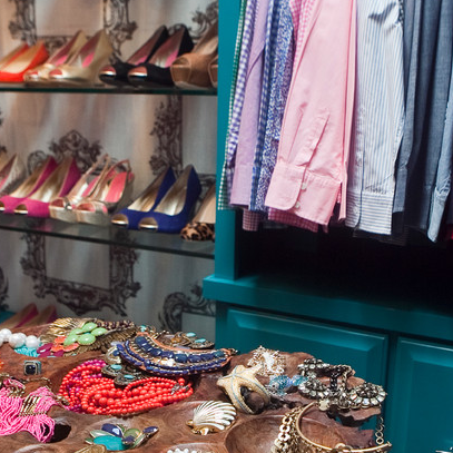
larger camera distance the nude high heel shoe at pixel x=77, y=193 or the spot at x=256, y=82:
the nude high heel shoe at pixel x=77, y=193
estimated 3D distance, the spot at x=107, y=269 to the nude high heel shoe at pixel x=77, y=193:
0.26m
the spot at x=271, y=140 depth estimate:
1.52m
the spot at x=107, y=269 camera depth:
2.25m
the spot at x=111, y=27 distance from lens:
2.13m
